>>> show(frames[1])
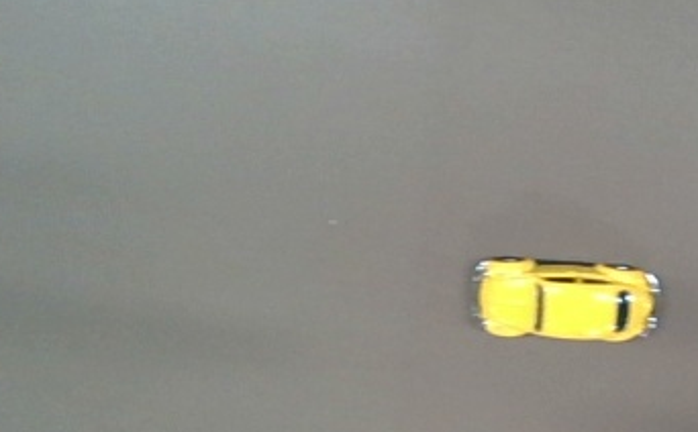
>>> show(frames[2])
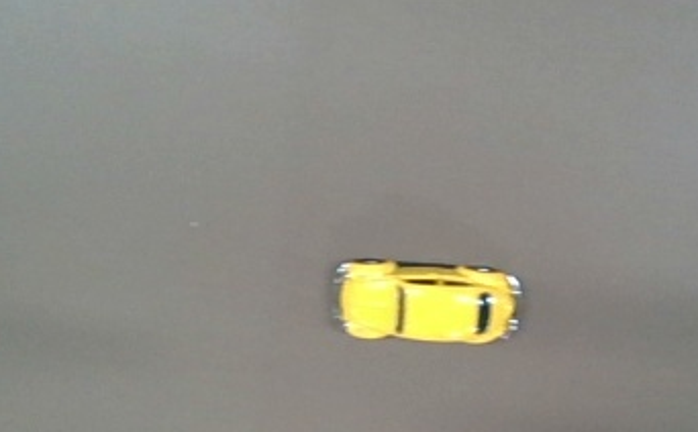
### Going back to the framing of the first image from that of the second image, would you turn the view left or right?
Left.

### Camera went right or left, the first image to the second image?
Right.

